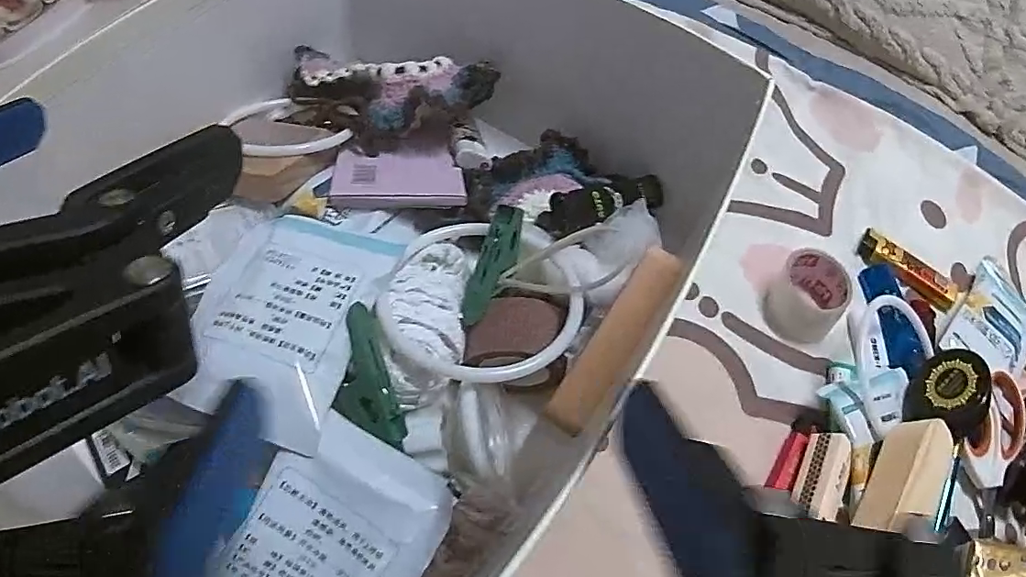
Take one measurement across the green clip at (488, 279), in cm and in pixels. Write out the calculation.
True size ~ 5.4 cm
Opposite edges: (470, 326), (516, 208)
Apparent size = sqrt((516 - 470)**2 + (326 - 208)**2) = 127 px
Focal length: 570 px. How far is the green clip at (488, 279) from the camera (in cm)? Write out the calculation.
Depth = focal length * true size / apparent size = 570 * 5.4 / 127 = 24.2 cm
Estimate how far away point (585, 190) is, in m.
0.27
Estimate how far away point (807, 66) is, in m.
0.38
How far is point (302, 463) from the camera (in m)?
0.17
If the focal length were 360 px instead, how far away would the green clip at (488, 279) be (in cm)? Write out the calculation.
Depth = focal length * true size / apparent size = 360 * 5.4 / 127 = 15.3 cm
